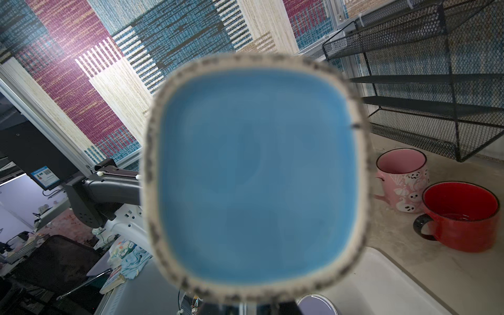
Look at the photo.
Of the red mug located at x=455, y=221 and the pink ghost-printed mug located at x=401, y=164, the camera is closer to the red mug.
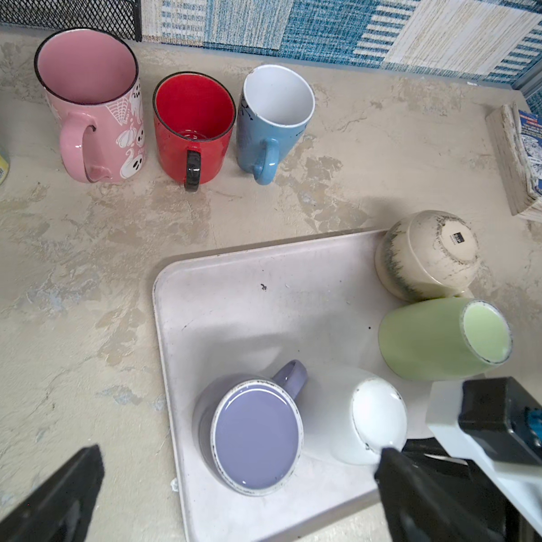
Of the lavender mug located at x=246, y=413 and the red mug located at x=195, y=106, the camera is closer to the lavender mug.
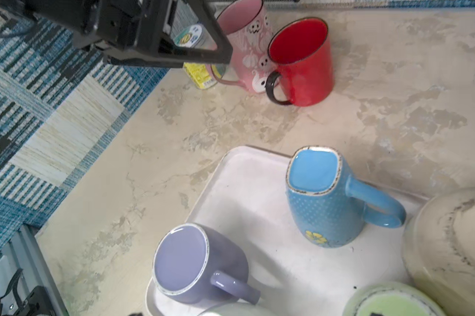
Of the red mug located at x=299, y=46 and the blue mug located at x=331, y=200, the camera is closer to the blue mug.
